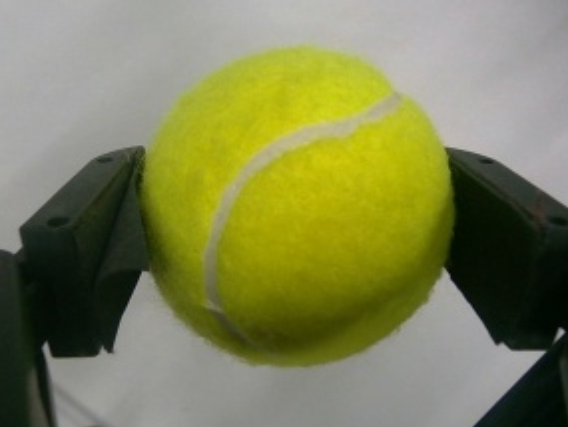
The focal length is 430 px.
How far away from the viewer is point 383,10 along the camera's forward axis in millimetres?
187

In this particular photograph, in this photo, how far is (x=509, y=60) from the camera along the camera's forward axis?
0.198 metres

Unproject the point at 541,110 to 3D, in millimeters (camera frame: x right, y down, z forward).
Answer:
(120, -48, 204)

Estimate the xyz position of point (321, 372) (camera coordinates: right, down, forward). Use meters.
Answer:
(0.018, 0.074, 0.205)

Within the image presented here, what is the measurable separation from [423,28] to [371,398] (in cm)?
17.2

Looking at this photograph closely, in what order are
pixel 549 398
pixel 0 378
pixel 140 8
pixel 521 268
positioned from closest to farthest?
pixel 0 378
pixel 521 268
pixel 140 8
pixel 549 398

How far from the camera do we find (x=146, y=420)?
0.196 m

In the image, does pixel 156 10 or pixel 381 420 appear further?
pixel 381 420

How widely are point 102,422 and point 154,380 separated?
0.030 m

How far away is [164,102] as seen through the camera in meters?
0.179

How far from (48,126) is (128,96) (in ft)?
0.114

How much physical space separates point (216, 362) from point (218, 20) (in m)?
0.149

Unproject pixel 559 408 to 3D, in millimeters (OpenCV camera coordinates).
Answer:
(137, 97, 221)

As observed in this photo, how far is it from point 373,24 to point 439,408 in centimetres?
18.3

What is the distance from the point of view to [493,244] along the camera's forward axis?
85mm

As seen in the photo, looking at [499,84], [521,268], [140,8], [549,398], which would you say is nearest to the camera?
[521,268]

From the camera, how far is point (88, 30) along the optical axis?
171mm

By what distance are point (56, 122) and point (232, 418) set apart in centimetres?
15.2

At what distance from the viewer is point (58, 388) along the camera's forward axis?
188 mm

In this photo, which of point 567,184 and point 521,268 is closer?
point 521,268

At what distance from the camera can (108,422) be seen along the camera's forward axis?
7.61 inches

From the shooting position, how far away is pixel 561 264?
0.246 ft

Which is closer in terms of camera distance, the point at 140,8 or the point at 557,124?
the point at 140,8
